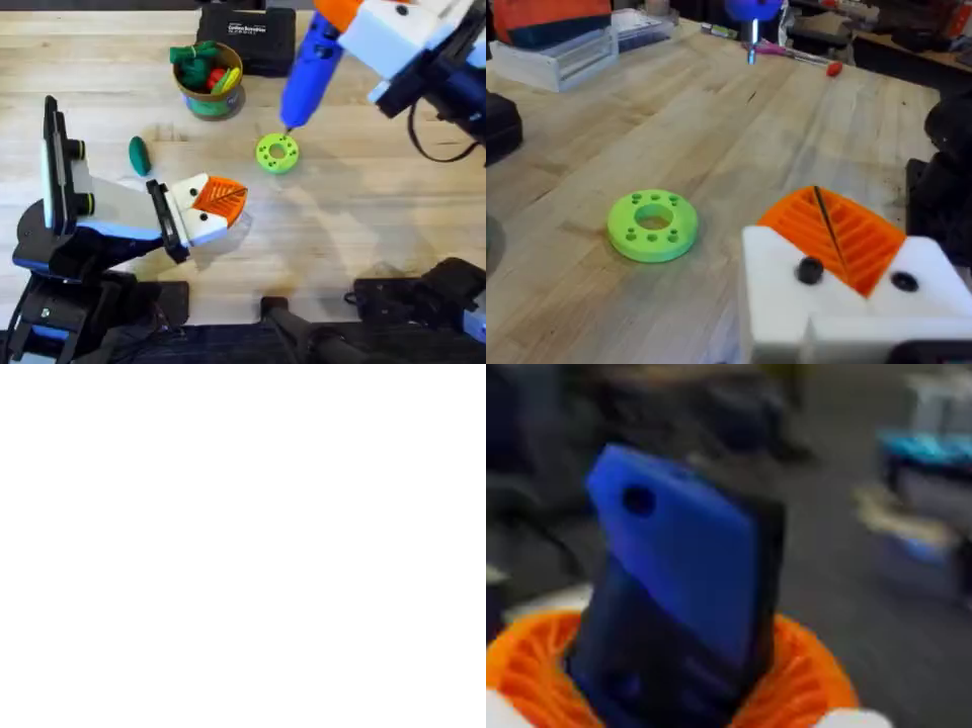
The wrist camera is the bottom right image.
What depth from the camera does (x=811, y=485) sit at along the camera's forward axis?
506.2 cm

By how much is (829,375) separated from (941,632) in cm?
457.3

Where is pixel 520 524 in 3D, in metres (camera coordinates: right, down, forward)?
(-1.063, -0.108, 3.848)

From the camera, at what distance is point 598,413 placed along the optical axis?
16.747 feet

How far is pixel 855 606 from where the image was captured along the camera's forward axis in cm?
337.1

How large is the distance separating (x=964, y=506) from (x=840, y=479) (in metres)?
1.800

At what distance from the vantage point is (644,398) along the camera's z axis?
5.059 metres

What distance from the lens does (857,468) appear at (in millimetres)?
5424

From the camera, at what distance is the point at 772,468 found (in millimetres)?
5474

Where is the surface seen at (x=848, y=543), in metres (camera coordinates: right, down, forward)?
(0.614, -0.007, 4.084)

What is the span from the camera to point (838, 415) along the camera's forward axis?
6995 millimetres

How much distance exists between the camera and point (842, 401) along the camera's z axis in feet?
24.096

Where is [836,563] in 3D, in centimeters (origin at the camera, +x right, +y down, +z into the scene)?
(51.6, 8.6, 383.5)

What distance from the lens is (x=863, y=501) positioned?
12.102 ft

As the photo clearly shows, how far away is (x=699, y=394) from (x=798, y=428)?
143.1 cm
